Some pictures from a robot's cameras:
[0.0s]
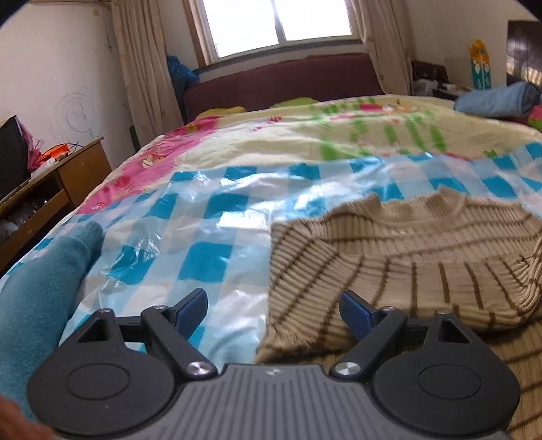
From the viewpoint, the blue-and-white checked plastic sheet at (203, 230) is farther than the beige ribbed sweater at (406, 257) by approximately 9.2 cm.
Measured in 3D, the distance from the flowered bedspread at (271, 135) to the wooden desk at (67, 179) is 105.0 cm.
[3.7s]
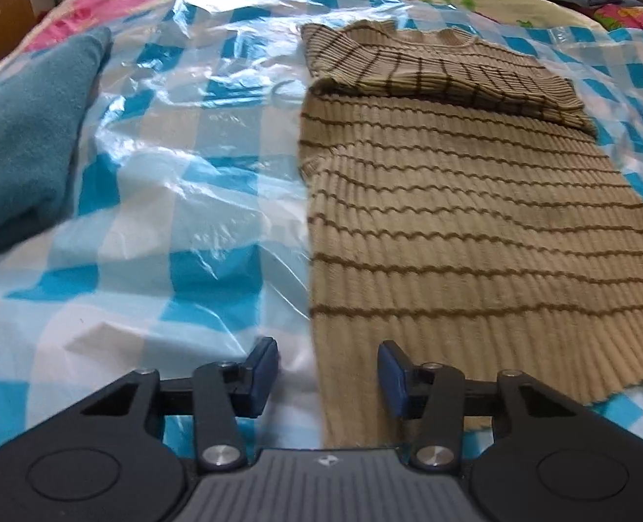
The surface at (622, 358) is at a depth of 17.7 cm.
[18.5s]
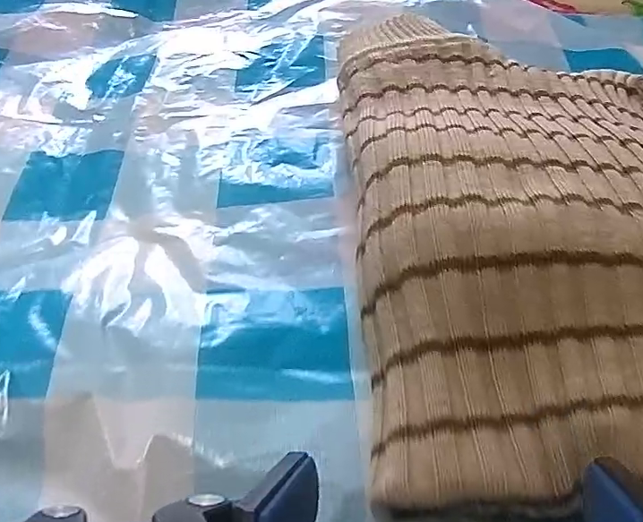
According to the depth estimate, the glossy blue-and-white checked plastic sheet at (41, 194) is 31.9 cm from the camera.
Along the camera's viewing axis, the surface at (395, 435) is 19.0 cm out.
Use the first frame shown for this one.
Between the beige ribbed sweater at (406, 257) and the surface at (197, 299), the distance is 19.9 cm.
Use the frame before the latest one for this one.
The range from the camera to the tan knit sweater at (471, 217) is 23.9 cm.
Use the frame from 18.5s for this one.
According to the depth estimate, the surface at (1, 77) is 39.5 cm from the camera.
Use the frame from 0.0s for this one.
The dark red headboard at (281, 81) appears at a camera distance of 175.1 cm.
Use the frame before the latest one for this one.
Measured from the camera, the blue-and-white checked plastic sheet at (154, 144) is 28.2 cm away.
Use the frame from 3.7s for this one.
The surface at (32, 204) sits 22.1 cm from the camera.
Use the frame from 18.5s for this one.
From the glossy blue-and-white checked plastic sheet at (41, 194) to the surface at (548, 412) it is 26.1 cm.
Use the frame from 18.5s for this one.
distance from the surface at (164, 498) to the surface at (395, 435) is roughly 7.9 cm
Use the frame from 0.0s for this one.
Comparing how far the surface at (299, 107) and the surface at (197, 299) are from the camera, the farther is the surface at (299, 107).
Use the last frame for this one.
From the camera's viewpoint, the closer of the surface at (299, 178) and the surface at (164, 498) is the surface at (164, 498).
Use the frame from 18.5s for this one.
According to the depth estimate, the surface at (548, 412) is 18.9 cm from the camera.
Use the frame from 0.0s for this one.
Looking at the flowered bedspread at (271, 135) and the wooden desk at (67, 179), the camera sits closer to the flowered bedspread.
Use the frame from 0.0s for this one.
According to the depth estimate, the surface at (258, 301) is 22.0 cm from the camera.
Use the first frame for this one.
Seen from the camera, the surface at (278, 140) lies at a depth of 53.7 cm.
